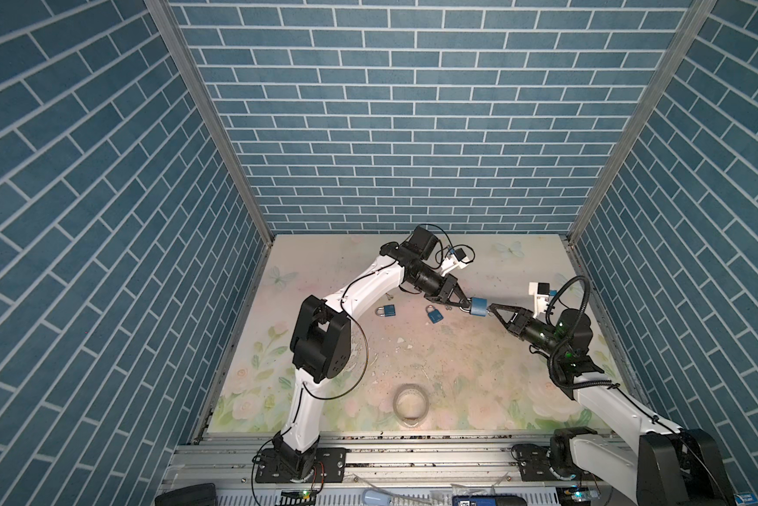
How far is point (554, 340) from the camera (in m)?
0.705
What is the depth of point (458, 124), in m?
0.928
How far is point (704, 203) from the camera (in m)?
0.720
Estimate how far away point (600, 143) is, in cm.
98.3
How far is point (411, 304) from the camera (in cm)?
104.2
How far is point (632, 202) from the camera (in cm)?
94.6
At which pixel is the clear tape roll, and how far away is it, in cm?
(411, 403), 84.8 cm
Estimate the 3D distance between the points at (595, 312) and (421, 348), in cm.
59.8
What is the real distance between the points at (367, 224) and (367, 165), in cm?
25.9
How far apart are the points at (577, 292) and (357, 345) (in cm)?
75.3
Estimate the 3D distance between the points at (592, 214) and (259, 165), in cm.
116.3
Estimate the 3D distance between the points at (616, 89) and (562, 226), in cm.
50.2
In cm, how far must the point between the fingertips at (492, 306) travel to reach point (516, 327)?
10.3
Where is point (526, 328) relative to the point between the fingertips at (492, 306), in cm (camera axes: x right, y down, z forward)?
5.8, 4.1, -7.7
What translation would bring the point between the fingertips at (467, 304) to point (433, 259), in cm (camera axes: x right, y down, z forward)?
-8.9, -11.5, -1.4
